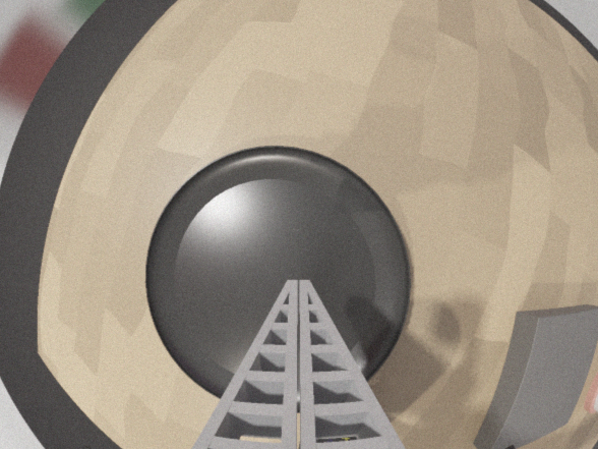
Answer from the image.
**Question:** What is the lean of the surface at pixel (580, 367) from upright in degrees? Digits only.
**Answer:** 90

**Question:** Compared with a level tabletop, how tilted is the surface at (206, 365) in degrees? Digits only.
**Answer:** 21

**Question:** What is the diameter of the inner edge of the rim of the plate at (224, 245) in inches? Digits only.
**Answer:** 8

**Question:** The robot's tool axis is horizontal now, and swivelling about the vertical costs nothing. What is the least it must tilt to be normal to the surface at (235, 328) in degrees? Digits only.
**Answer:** 90

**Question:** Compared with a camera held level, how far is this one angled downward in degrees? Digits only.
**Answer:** 80

